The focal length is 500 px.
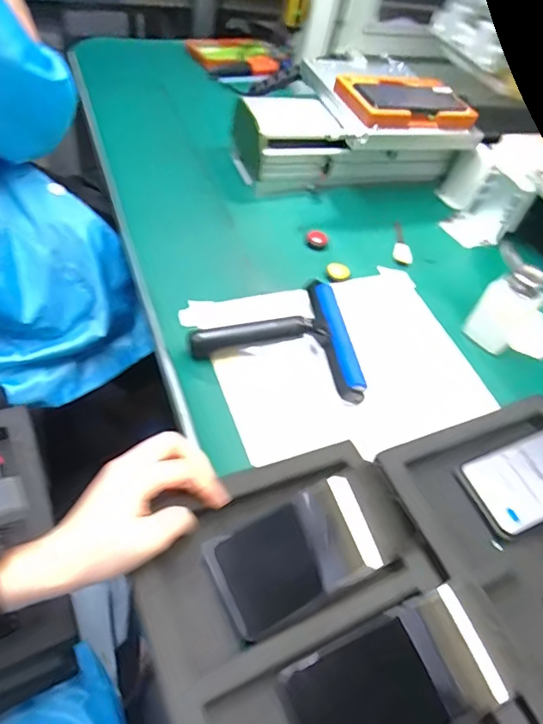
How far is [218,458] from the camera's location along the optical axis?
0.48 metres

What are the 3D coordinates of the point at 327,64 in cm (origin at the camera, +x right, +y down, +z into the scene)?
(9.0, -47.7, 80.9)

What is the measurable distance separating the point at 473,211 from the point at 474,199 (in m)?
0.02

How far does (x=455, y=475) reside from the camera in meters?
0.48

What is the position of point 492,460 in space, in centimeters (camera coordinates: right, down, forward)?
(21.4, 9.5, 48.7)

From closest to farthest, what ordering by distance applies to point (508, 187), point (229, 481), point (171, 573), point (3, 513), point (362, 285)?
1. point (3, 513)
2. point (171, 573)
3. point (229, 481)
4. point (362, 285)
5. point (508, 187)

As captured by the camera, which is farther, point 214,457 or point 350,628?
point 214,457

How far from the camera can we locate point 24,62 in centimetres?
54.1

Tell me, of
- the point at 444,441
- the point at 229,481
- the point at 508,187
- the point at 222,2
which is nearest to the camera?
the point at 229,481

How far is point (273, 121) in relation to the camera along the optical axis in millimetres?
795

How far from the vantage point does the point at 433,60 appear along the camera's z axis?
40.94 inches

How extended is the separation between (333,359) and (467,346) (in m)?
0.21

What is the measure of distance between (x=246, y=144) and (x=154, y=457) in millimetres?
600

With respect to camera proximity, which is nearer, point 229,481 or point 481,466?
point 229,481

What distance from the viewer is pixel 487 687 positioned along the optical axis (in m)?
0.35

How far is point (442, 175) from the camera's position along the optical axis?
2.762 feet

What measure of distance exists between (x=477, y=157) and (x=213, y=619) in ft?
2.43

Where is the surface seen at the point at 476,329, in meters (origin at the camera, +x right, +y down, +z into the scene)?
(0.252, -0.040, 0.620)

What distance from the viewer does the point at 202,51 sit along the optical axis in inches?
40.77

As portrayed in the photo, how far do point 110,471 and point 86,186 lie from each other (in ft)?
1.73

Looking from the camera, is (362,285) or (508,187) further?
(508,187)

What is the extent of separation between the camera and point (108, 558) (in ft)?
1.06

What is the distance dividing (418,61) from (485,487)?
3.070ft
